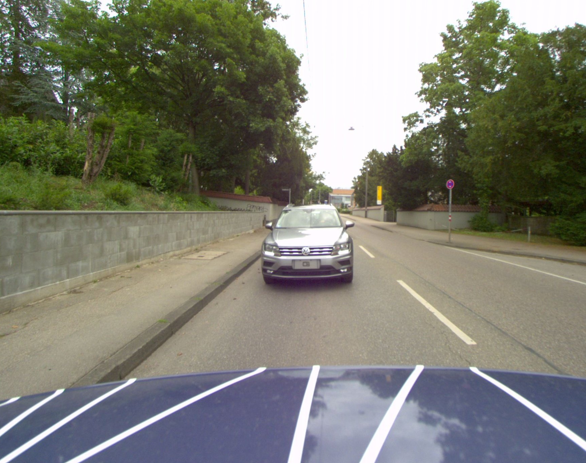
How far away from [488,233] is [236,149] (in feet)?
59.5

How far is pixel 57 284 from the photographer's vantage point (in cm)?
499

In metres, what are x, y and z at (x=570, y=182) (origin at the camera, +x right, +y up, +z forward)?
(12.51, 2.22, 12.69)

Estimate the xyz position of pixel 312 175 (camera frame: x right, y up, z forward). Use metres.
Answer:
(2.48, 6.71, 36.09)

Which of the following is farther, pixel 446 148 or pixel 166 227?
pixel 446 148

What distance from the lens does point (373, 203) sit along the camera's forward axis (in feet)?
164

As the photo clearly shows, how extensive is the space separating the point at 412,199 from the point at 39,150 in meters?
23.8

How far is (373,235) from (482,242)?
19.2 ft

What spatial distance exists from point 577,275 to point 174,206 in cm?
1369

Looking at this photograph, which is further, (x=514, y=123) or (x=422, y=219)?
(x=422, y=219)

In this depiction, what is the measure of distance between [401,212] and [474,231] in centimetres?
916

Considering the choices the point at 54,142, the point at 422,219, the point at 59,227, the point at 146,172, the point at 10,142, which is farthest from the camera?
the point at 422,219

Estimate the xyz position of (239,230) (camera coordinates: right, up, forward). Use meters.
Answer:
(-2.58, 0.10, 15.60)

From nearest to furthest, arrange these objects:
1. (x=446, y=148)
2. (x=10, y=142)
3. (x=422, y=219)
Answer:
(x=10, y=142) < (x=446, y=148) < (x=422, y=219)

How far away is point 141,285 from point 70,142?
22.7 ft

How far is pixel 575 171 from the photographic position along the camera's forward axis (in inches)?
513

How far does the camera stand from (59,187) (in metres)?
8.62

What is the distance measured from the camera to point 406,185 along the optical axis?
24.4m

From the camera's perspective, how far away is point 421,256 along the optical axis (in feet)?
33.2

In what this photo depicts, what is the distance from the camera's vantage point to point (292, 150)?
27529 mm

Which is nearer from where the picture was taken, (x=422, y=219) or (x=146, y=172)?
(x=146, y=172)

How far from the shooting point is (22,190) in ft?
22.7

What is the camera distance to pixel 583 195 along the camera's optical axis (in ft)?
39.9
